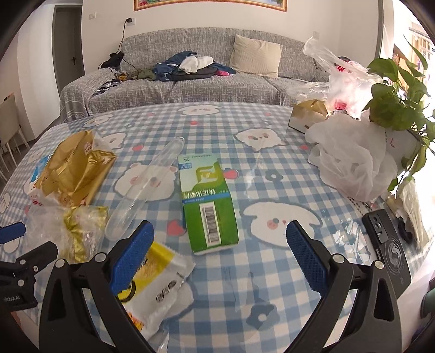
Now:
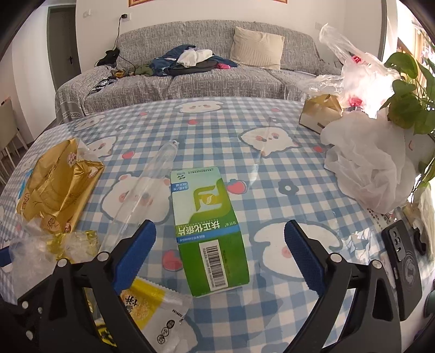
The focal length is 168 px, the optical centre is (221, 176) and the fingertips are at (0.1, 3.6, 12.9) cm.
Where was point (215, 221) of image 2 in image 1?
[212, 189]
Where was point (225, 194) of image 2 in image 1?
[220, 173]
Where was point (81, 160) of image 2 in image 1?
[96, 150]
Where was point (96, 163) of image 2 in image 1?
[109, 153]
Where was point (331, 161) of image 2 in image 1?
[314, 156]
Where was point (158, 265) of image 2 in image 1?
[163, 233]
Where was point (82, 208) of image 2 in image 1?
[96, 189]
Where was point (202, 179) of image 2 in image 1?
[203, 161]
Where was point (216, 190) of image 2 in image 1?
[213, 169]
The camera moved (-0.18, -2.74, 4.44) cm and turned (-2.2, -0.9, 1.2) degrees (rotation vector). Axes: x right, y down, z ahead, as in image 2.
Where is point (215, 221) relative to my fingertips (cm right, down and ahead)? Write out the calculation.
In image 1: (212, 189)
Lens distortion: small
Corrected for the turn = (212, 189) rotated by (2.2, 0.9, -1.2) degrees = (215, 183)
Shift in y = 183 - 221 = -38 px
Pixels from centre = 183 - 176 = 7 px
Depth = (focal length · move down - pixels from centre · move ahead) / shift = (168 · (-2.74) - 7 · 4.44) / (-38) = (-460.32 - 31.08) / (-38) = -491.4 / (-38) = 12.9 cm
Right of the camera = (x - centre x) · depth / focal length = (215 - 221) · 12.9 / 168 = -0.5 cm
Down from the camera = (y - centre y) · depth / focal length = (221 - 176) · 12.9 / 168 = 3.5 cm
Offset = (right, down, depth) - fingertips = (-0.5, 3.5, 12.9) - (0.1, 3.6, 12.9) = (-0.6, -0.1, 0.0) cm
Between the fingers? yes
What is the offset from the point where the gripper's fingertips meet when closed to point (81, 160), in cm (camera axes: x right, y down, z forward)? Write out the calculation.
In image 1: (96, 150)
Lens distortion: too large to triangulate
Depth ≈ 19.9 cm
Right of the camera ≈ -22.4 cm
Down from the camera ≈ -2.6 cm
Offset = (right, down, depth) - fingertips = (-22.4, -2.6, 19.9) - (0.1, 3.6, 12.9) = (-22.5, -6.2, 7.0) cm
Between the fingers? no
